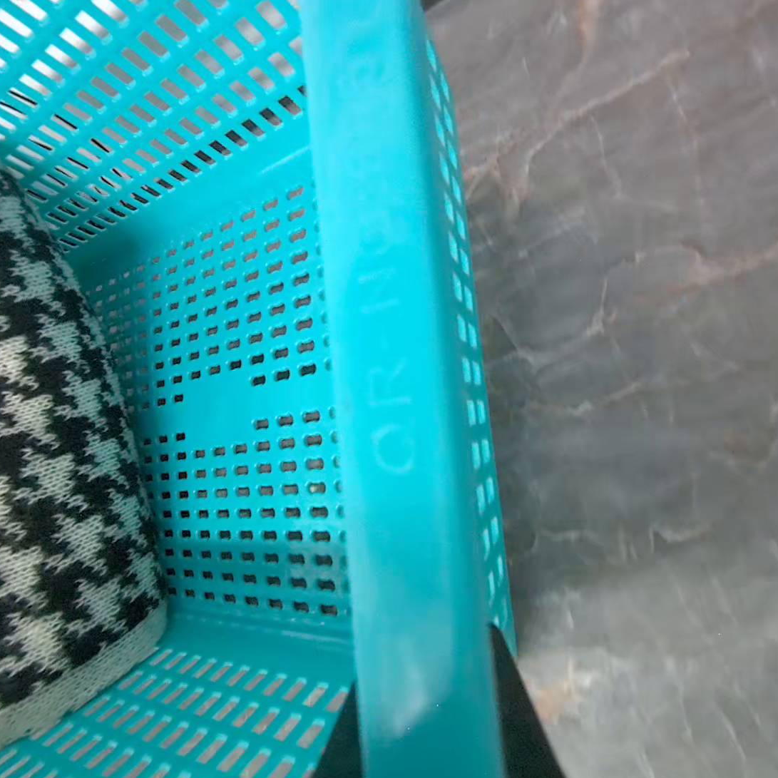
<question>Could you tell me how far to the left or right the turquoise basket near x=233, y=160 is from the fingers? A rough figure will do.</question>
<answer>From here, 8cm to the left.</answer>
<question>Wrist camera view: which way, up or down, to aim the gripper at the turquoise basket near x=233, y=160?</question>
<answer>Should be up.</answer>
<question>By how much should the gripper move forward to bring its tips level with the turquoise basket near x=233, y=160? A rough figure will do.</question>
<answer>Close to 14cm.</answer>
